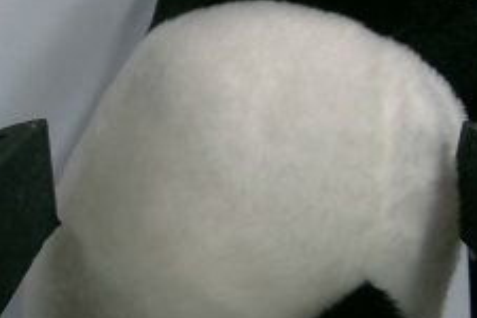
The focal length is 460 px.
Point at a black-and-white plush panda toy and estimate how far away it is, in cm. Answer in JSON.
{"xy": [251, 246], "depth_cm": 11.1}
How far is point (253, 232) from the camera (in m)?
0.111
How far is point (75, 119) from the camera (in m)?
0.226
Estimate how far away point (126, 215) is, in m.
0.120
